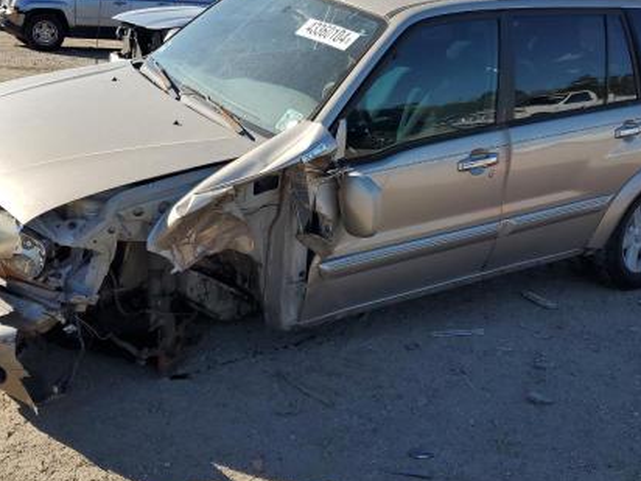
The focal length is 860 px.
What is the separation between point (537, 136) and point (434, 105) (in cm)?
74

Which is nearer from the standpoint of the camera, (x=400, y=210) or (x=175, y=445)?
(x=175, y=445)

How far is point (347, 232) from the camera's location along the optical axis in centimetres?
394

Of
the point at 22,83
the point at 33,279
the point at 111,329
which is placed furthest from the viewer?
the point at 22,83

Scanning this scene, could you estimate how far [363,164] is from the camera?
13.2 feet

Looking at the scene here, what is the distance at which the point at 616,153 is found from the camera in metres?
5.19

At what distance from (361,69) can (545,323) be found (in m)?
2.08

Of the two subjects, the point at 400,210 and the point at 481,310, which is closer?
the point at 400,210

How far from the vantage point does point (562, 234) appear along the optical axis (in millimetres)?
5169

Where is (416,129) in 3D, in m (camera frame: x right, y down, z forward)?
(0.48, -0.55, 4.24)

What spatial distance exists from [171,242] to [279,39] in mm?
1537

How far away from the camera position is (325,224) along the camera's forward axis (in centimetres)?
385

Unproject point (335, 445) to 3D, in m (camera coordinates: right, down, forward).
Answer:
(0.06, 0.87, 3.71)

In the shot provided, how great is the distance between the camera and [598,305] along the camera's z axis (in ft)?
18.2

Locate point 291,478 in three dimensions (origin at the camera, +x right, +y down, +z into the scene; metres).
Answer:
(-0.11, 0.95, 3.47)

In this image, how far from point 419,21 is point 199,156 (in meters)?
1.36

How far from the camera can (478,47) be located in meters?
4.52

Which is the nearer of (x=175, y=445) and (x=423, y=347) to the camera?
(x=175, y=445)

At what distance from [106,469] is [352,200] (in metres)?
1.49

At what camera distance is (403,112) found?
420 centimetres

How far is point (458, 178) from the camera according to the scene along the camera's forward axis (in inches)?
173

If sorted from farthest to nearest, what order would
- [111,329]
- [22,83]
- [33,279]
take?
1. [22,83]
2. [111,329]
3. [33,279]

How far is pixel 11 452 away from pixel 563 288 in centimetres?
371
